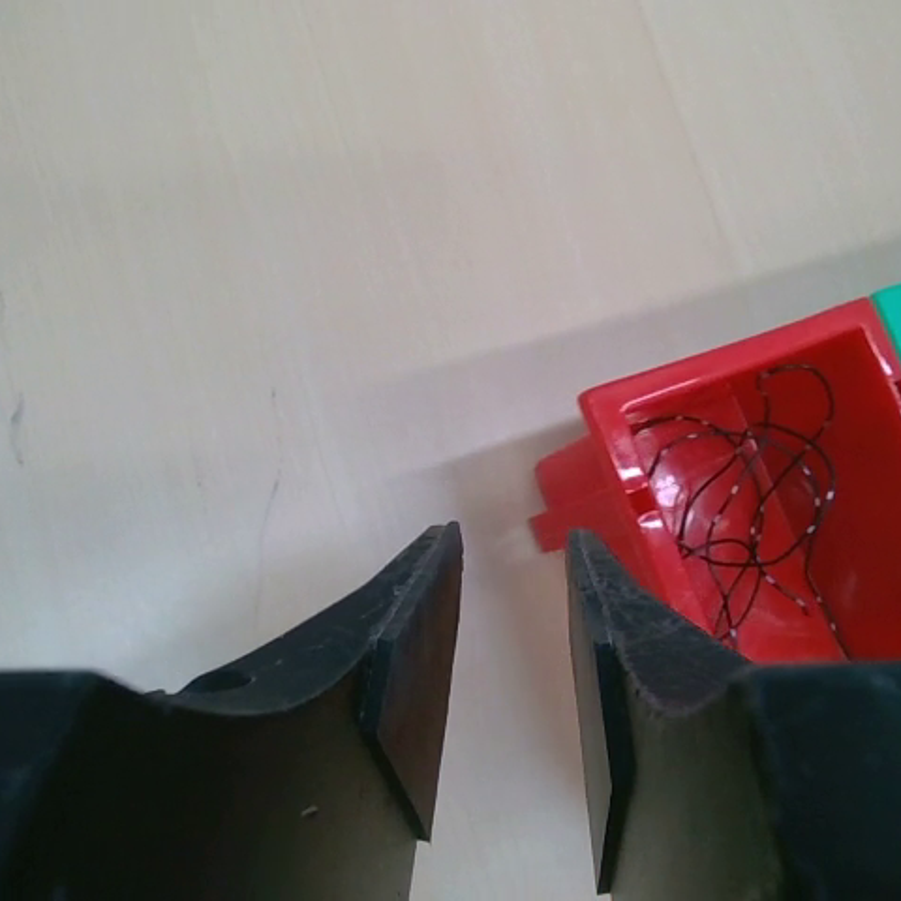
How far must the arm move sideways so the gripper is aligned with the red bin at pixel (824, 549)?
right: 12.0 cm

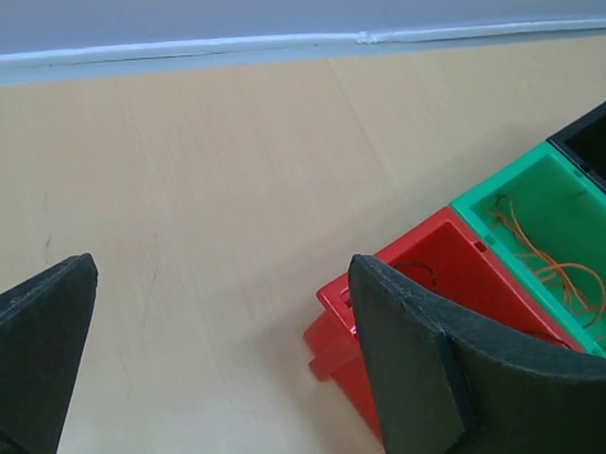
How far must the arm move sideways so the gripper is aligned with the black plastic bin at pixel (605, 141)?
right: 32.8 cm

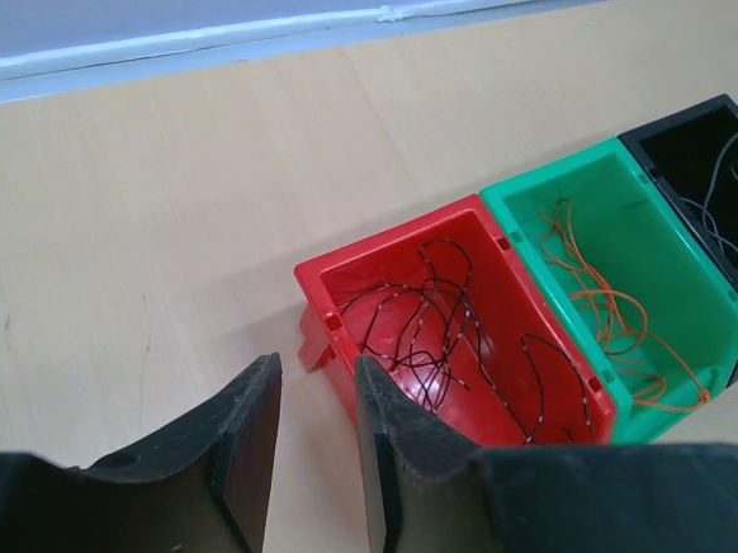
How far must the arm move sideways so the gripper is aligned with the green bin at pixel (632, 239)?
right: 20.4 cm

